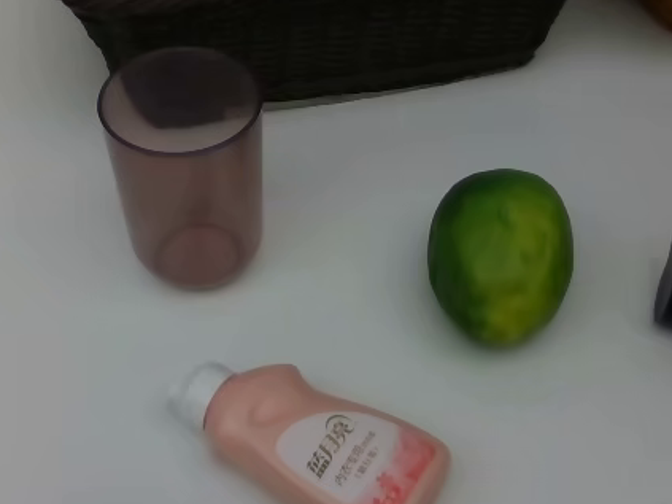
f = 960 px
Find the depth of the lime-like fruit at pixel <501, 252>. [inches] About 16.0 in
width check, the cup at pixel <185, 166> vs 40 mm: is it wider Yes
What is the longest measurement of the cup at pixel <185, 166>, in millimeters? About 109 mm
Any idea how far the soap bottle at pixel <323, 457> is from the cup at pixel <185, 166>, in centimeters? About 12.9 cm
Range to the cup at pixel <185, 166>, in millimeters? About 388 mm
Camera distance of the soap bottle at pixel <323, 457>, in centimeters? About 37.6 cm
